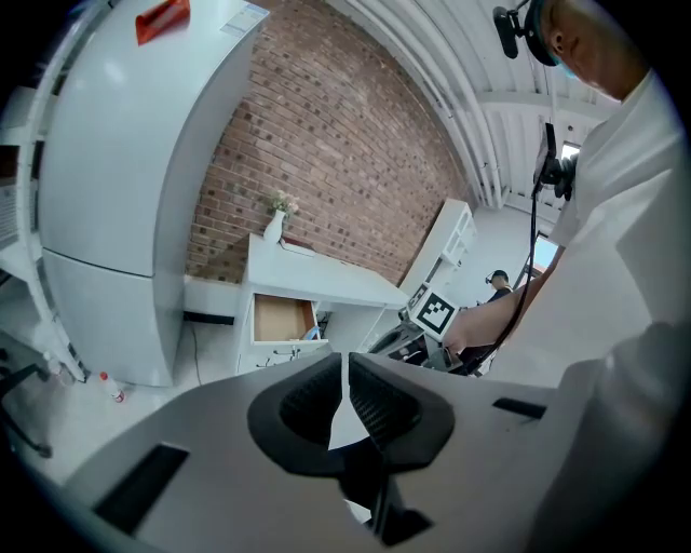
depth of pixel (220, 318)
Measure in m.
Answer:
1.125 meters
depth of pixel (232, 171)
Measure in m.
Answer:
0.768 meters
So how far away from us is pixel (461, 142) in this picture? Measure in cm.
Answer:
147.7 centimeters
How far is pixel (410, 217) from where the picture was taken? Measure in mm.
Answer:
1814 millimeters
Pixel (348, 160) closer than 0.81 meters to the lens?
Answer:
No
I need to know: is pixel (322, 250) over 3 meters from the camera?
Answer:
No
